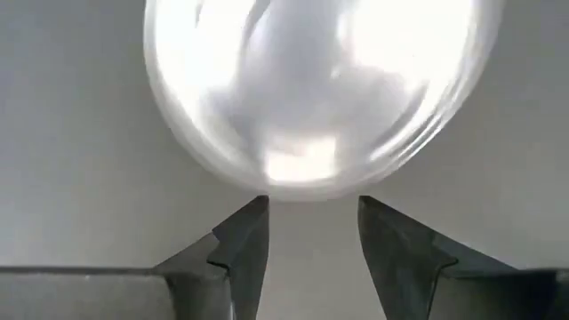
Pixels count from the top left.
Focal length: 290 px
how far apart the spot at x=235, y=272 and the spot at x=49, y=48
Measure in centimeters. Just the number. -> 10.4
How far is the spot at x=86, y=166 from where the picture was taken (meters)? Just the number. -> 0.124
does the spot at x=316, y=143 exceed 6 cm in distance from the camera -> yep
